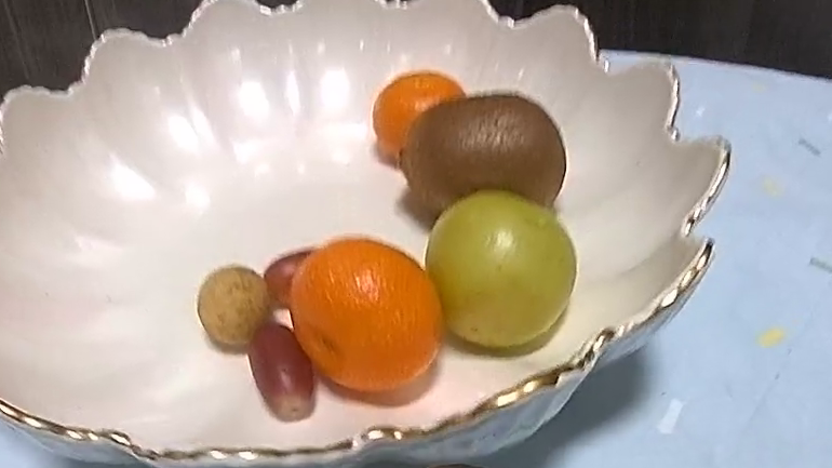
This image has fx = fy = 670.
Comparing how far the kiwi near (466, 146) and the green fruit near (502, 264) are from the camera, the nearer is the green fruit.
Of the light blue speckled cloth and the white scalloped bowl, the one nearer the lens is the light blue speckled cloth.
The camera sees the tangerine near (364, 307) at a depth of 7 inches.
